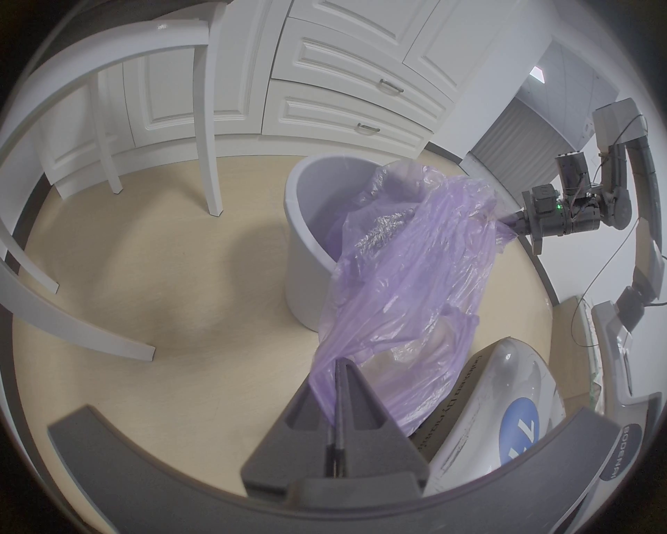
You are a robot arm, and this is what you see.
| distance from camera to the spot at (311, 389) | 0.062 m |
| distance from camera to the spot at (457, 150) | 1.624 m |
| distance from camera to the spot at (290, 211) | 0.140 m |
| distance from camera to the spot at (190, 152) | 0.413 m |
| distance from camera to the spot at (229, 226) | 0.379 m |
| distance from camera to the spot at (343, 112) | 0.506 m |
